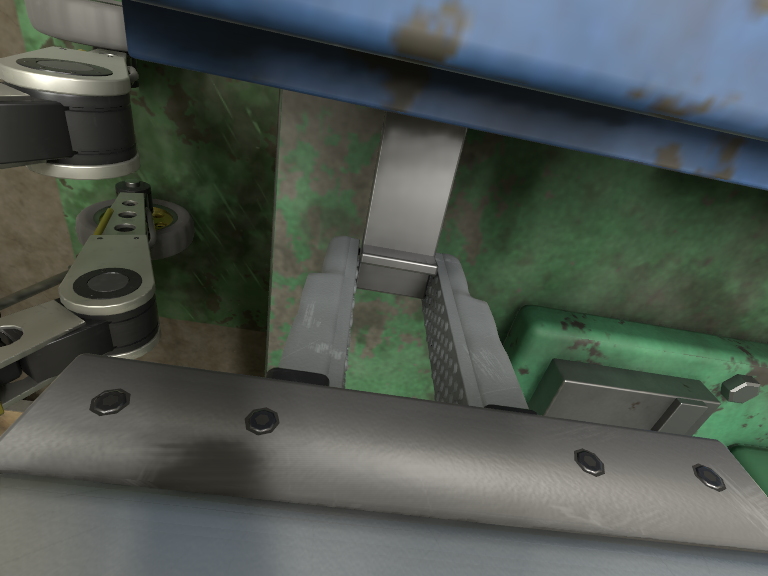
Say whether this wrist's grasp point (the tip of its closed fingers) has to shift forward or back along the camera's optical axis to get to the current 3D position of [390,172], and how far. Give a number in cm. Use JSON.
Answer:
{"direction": "back", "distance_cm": 2.5}

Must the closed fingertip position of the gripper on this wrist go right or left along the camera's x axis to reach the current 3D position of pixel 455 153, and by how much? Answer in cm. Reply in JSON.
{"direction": "right", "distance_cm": 2.0}

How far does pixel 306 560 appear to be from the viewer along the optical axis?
1.70 inches

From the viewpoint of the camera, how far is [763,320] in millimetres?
268

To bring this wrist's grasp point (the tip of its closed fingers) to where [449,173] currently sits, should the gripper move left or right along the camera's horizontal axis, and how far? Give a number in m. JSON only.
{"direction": "right", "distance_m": 0.018}

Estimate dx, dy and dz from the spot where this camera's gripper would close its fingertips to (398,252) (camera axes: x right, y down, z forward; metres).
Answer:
(0.002, -0.004, -0.016)

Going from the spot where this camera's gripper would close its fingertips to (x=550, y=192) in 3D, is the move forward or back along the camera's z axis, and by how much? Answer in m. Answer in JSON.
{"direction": "forward", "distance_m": 0.069}

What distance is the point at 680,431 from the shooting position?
9.58 inches

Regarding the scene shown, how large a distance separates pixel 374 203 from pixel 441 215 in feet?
0.074

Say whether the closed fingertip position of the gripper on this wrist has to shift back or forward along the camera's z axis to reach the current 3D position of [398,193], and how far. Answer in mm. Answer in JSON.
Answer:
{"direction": "back", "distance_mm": 22}

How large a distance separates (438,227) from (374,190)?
0.081ft

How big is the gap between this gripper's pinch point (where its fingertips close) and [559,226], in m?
0.130

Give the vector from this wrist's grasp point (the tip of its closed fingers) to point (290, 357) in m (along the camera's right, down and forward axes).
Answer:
(-0.023, 0.023, -0.065)

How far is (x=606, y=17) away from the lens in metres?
0.051

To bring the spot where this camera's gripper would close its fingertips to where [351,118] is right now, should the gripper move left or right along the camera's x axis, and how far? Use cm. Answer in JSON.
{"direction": "left", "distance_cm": 1.9}

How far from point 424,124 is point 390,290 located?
56mm

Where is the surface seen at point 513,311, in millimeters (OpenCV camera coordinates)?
(85, 15, 264)

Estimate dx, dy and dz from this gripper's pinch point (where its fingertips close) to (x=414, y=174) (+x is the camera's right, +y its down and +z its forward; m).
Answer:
(0.007, -0.029, -0.024)

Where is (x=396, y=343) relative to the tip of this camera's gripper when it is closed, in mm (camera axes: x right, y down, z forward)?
(6, 46, 125)

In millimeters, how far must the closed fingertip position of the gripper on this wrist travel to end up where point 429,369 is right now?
156
